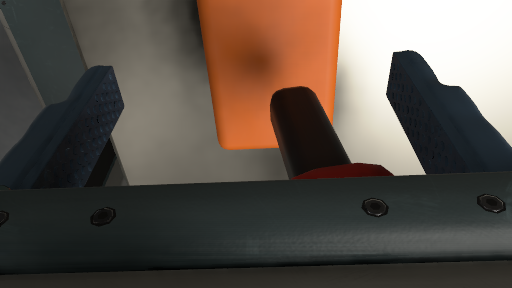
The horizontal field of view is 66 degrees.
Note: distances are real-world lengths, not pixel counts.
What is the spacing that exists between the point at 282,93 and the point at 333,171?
0.074m

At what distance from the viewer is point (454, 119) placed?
0.372 feet

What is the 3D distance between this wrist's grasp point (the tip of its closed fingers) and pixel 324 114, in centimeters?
4.2

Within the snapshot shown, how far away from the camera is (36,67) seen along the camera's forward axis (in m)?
0.995

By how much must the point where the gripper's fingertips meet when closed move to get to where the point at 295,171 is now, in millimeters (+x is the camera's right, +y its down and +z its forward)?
(17, 37, -4)

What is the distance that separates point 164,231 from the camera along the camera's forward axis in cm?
7.0

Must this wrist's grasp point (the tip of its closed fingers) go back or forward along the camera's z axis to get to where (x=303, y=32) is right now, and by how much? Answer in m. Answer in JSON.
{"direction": "forward", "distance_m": 0.058}

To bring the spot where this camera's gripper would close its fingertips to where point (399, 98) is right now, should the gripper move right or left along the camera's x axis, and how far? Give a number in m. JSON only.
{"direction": "right", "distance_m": 0.055}

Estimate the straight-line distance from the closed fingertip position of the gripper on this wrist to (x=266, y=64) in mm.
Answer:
73

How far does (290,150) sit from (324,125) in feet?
0.067

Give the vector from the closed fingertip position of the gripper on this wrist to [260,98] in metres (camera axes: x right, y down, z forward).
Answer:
(0.004, -0.002, 0.084)

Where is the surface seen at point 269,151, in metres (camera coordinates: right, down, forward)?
(0.013, 0.007, 0.390)

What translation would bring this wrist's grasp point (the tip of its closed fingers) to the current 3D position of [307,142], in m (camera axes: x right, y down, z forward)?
(0.023, 0.026, 0.003)

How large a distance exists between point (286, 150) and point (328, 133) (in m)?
0.020

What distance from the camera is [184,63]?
12.99 inches

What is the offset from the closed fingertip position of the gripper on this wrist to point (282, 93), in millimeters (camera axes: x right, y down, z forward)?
(15, 1, 36)

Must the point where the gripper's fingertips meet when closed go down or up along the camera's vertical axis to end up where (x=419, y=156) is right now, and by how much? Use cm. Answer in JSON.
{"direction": "down", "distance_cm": 3.0}

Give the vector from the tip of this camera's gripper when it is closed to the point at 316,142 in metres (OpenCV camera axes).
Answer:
(0.027, 0.026, 0.003)

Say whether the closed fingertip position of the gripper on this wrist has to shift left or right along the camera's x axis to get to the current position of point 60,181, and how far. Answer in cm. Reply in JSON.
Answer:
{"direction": "left", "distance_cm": 5.6}

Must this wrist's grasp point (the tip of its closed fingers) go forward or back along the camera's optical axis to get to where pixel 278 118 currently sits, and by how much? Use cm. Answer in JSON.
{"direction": "forward", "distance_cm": 2.5}
